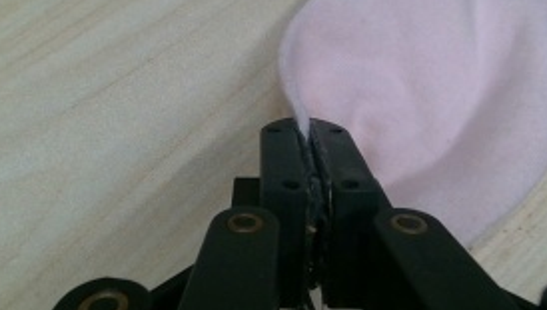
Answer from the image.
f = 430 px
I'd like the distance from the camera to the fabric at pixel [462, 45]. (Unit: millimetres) Looks like 128 mm.
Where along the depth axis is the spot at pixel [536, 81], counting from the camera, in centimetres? 12.5 cm from the camera.
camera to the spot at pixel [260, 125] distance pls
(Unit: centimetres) Close to 12.1 cm.
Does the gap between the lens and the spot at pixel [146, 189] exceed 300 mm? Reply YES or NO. NO.
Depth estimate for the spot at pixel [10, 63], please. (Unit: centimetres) 11.8 cm or so.
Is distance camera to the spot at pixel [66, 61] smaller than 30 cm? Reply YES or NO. YES.
